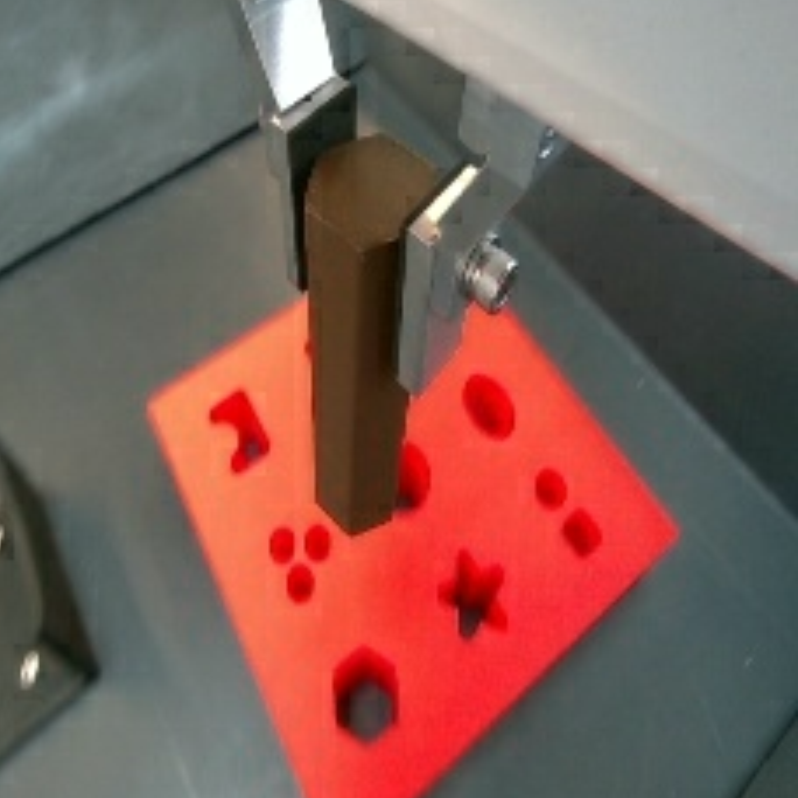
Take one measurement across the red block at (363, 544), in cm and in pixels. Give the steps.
Actual span ≈ 22.3 cm
Edge pixels: (242, 637), (565, 390)
Apparent span = sqrt((565 - 242)^2 + (637 - 390)^2) = 407 px
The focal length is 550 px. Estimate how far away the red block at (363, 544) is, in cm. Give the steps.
Depth = focal length * actual span / apparent span = 550 * 22.3 / 407 = 30.1 cm
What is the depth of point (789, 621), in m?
0.332
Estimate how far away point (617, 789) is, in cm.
29.6
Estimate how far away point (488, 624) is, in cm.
29.9
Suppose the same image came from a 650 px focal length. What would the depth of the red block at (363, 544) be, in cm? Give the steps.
Depth = focal length * actual span / apparent span = 650 * 22.3 / 407 = 35.6 cm
